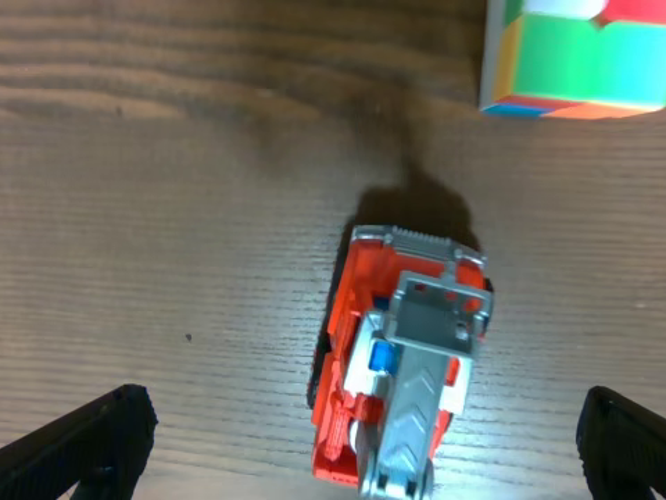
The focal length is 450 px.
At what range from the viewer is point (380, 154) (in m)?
0.20

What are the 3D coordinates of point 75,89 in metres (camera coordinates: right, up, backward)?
(-0.113, 0.071, -0.204)

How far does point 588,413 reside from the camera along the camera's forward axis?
0.08 m

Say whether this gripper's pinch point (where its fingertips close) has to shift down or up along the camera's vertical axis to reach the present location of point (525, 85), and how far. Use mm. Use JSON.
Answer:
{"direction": "up", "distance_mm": 86}

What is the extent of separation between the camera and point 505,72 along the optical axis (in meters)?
0.15

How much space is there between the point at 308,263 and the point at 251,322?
0.04 meters

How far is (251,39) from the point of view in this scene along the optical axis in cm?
19.2

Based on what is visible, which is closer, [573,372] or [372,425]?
[372,425]

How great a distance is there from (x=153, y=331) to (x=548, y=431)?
0.659ft

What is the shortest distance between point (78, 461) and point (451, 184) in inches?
6.49

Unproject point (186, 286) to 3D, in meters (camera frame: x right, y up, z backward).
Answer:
(-0.069, -0.018, -0.219)

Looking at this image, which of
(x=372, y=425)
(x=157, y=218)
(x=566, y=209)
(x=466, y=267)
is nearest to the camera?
(x=372, y=425)

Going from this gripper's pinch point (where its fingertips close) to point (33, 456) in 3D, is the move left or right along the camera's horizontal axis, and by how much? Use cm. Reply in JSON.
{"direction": "left", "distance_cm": 4.9}

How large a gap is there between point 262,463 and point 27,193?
174mm

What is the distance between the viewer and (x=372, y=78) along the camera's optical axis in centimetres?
19.1

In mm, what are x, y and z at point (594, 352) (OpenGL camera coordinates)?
(123, -48, -204)

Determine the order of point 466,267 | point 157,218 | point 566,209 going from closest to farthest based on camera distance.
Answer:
point 466,267 → point 566,209 → point 157,218

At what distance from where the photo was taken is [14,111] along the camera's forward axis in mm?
209

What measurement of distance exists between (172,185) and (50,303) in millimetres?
88

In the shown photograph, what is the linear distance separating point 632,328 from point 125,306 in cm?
24.1

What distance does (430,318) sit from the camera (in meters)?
0.13

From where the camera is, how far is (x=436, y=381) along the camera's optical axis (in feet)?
0.42

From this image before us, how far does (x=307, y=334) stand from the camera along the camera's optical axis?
0.22 meters

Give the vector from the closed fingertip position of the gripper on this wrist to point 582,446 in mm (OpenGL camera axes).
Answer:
(46, -6, 7)

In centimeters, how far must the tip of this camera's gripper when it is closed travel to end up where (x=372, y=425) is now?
5.8

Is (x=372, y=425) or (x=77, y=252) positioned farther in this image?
(x=77, y=252)

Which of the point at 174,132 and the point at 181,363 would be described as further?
the point at 181,363
